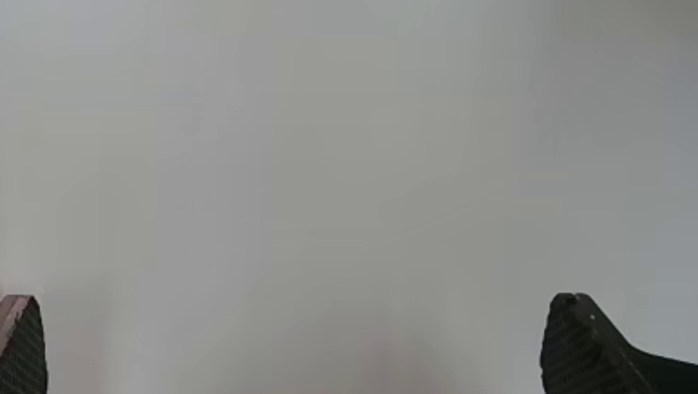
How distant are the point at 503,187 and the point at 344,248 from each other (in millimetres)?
96

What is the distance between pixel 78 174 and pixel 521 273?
0.268m

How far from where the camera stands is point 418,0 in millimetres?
495

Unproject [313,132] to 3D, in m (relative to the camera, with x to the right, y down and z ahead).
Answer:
(-0.022, -0.037, 0.476)

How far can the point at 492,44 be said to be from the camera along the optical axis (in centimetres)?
48.8

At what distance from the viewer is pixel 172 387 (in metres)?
0.440

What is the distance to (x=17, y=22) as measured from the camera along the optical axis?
494 mm

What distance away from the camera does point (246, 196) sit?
0.467 metres

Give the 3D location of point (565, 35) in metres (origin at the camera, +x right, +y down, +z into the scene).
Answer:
(0.122, -0.092, 0.489)

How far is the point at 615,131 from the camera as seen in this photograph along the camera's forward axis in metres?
0.474

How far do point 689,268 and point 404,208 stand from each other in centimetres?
15.6

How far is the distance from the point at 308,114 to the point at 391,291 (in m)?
0.117

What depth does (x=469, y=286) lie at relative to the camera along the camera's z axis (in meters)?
0.453

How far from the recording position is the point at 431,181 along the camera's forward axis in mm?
467

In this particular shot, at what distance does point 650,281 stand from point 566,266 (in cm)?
4.4

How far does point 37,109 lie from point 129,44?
0.071m

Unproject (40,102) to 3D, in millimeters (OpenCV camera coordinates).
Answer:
(-195, -61, 482)

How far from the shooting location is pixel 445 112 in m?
0.477
